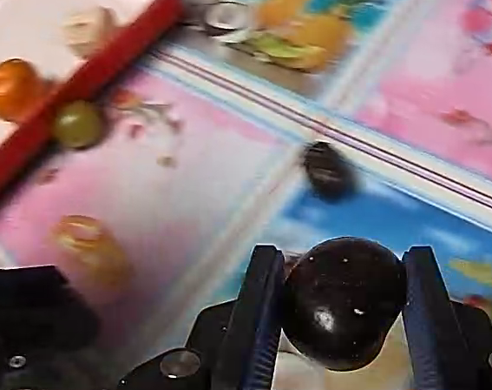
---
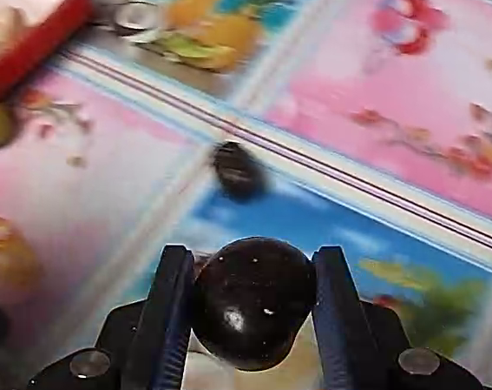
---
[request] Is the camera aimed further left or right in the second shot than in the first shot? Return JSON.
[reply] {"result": "right"}
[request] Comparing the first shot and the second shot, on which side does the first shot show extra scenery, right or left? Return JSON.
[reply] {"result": "left"}
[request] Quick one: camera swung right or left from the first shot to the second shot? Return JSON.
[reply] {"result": "right"}
